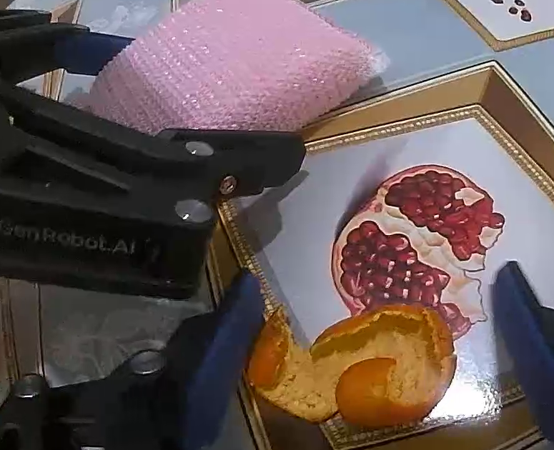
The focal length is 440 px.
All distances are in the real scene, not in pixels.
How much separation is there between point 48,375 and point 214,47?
0.14m

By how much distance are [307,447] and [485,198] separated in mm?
95

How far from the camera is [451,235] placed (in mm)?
129

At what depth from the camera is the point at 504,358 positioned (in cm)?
10.7

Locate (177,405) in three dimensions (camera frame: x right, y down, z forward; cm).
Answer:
(-1.9, 3.3, 7.4)

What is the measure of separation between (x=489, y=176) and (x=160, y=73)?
12.4cm

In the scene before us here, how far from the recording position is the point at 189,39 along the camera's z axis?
0.524 ft

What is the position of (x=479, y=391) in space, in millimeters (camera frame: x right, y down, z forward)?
(52, 47, 105)

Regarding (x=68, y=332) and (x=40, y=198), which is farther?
(x=68, y=332)

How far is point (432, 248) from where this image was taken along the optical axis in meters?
0.13

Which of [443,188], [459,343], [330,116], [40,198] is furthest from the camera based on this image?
[330,116]

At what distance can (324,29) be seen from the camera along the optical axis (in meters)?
0.15

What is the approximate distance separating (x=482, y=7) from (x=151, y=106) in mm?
160

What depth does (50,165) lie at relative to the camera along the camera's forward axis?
7.8cm

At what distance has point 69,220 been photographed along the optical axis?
81mm

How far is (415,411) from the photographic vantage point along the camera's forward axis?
94 mm

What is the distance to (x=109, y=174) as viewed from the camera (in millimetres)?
86

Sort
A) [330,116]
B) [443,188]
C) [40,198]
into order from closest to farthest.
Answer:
[40,198] → [443,188] → [330,116]

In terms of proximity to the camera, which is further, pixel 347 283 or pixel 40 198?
pixel 347 283

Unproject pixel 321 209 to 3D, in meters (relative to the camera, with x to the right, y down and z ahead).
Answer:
(0.015, -0.005, 0.146)

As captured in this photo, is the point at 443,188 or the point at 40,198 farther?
the point at 443,188

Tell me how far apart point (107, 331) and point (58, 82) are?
16.0cm
